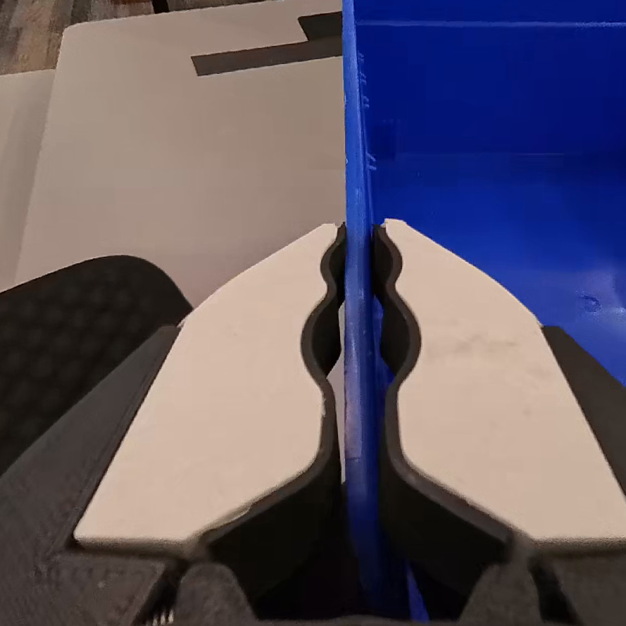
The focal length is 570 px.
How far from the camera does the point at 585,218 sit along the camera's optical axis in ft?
0.917

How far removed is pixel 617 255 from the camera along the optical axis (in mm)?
259

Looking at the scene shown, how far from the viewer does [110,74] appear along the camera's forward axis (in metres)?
0.593

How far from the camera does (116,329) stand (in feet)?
1.025

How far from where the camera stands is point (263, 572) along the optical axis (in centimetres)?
7.5

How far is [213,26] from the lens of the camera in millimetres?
662

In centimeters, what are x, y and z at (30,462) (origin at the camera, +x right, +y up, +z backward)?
(-3.5, -1.8, -7.6)

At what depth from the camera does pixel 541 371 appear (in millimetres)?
83

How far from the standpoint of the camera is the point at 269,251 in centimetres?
39.9

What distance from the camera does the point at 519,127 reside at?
1.037 feet
